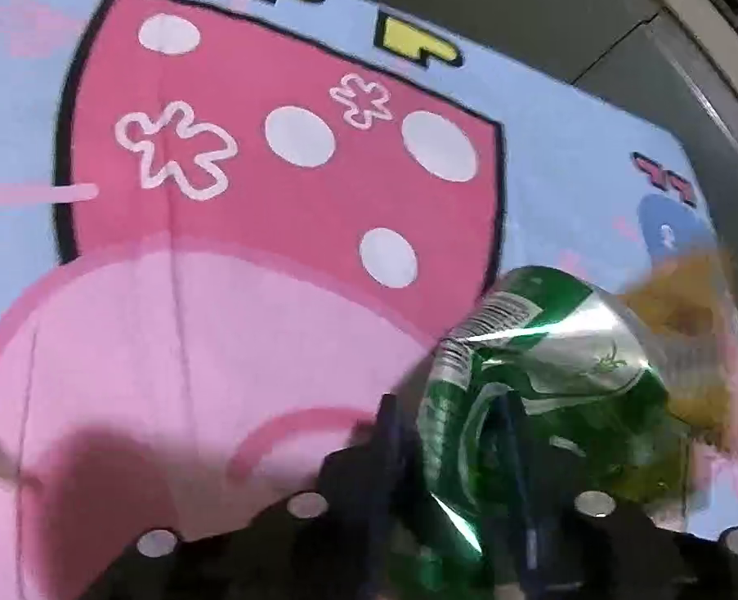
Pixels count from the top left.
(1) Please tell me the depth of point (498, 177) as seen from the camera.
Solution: 22.8 centimetres
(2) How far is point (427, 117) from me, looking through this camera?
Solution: 22.2 centimetres
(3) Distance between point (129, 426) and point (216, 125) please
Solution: 10.5 centimetres
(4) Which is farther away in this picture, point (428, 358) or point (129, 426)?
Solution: point (428, 358)
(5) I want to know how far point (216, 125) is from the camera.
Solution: 16.4 centimetres
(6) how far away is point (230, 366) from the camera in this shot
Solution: 13.6 centimetres
